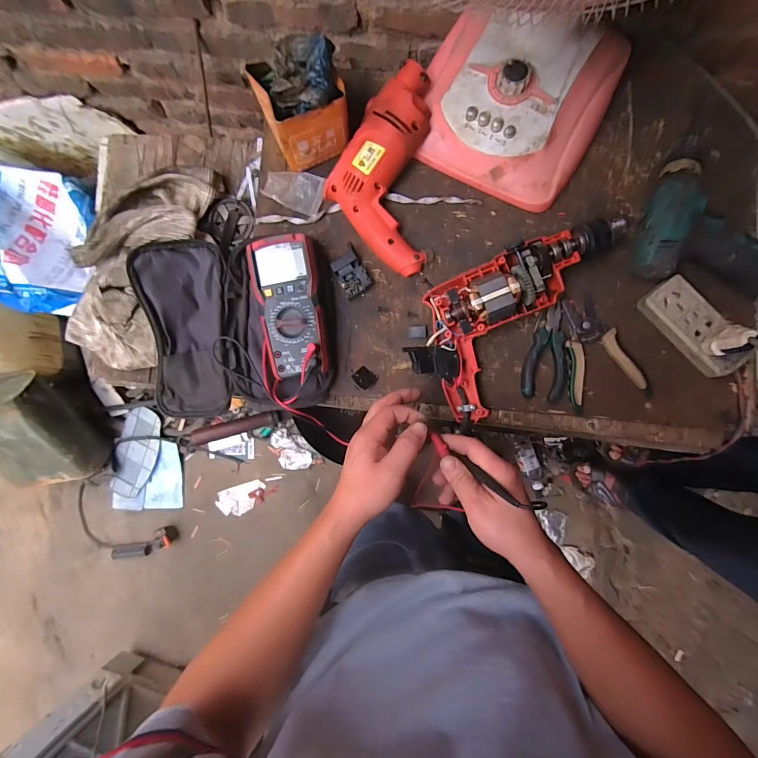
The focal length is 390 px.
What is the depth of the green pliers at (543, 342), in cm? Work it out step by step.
Edge pixels: (558, 302), (558, 401)
Actual span across the view ~ 13.1 cm
Span in pixels = 401 - 302 = 99 px
Depth = focal length * actual span / span in pixels = 390 * 13.1 / 99 = 51.6 cm
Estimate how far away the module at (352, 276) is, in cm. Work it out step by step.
Edge pixels: (340, 256), (363, 294)
Actual span across the view ~ 6.2 cm
Span in pixels = sqrt((363 - 340)**2 + (294 - 256)**2) = 44 px
Depth = focal length * actual span / span in pixels = 390 * 6.2 / 44 = 55.0 cm
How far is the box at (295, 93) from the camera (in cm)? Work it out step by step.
Edge pixels: (279, 39), (334, 157)
Actual span across the view ~ 17.1 cm
Span in pixels = sqrt((334 - 279)**2 + (157 - 39)**2) = 130 px
Depth = focal length * actual span / span in pixels = 390 * 17.1 / 130 = 51.3 cm
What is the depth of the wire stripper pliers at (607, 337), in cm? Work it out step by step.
Edge pixels: (564, 299), (648, 397)
Actual span across the view ~ 16.9 cm
Span in pixels = sqrt((648 - 564)**2 + (397 - 299)**2) = 129 px
Depth = focal length * actual span / span in pixels = 390 * 16.9 / 129 = 51.1 cm
